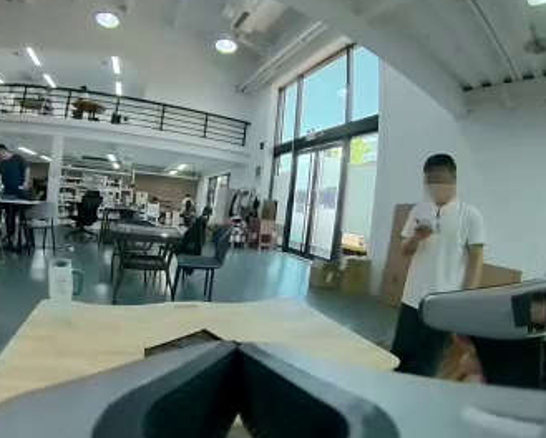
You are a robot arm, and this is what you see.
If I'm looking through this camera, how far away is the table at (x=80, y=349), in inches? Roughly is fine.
24 in.
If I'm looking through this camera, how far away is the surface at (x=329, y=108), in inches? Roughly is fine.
188 in.
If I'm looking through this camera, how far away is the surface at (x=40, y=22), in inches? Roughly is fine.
140 in.
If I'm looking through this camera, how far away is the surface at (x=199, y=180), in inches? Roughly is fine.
272 in.
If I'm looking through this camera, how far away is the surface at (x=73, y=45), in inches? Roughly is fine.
168 in.
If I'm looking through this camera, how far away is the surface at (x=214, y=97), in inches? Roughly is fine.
242 in.
